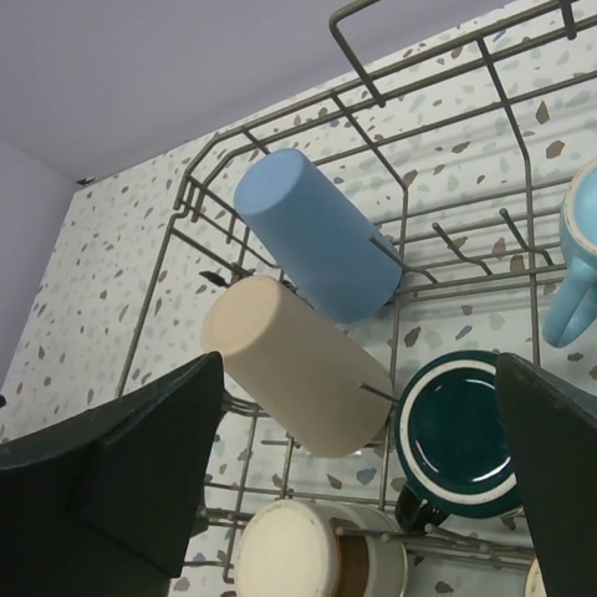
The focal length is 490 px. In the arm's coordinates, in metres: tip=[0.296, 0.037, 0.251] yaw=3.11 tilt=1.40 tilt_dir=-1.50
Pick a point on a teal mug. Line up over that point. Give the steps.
Teal mug: pixel (457, 463)
Where the gripper would land: (485, 441)
Error right in the picture ≈ -0.015 m
Error up in the picture ≈ -0.008 m
Picture right, in the arm's axes = (cos(yaw), sin(yaw)) = (cos(3.11), sin(3.11)) = (-1.000, 0.032)
Picture up, in the arm's axes = (-sin(yaw), cos(yaw)) = (-0.032, -1.000)
Move = error right * picture right + error up * picture up = -0.015 * (-1.000, 0.032) + (-0.008) * (-0.032, -1.000) = (0.015, 0.008) m
New position = tip + move = (0.296, 0.037) + (0.015, 0.008) = (0.311, 0.045) m
Length of the move = sqrt(0.015^2 + 0.008^2) = 0.017 m
Lined up before moving (within 0.02 m)? 0.017 < 0.02, so yes
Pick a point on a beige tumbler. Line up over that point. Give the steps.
Beige tumbler: pixel (301, 370)
Where the gripper would land: (485, 441)
Error right in the picture ≈ -0.103 m
Error up in the picture ≈ 0.053 m
Picture right, in the arm's axes = (cos(yaw), sin(yaw)) = (cos(3.11), sin(3.11)) = (-1.000, 0.032)
Picture up, in the arm's axes = (-sin(yaw), cos(yaw)) = (-0.032, -1.000)
Move = error right * picture right + error up * picture up = -0.103 * (-1.000, 0.032) + 0.053 * (-0.032, -1.000) = (0.101, -0.056) m
New position = tip + move = (0.296, 0.037) + (0.101, -0.056) = (0.397, -0.019) m
Length of the move = sqrt(0.101^2 + (-0.056)^2) = 0.115 m
Lined up before moving (within 0.02 m)? 0.115 >= 0.02, so no
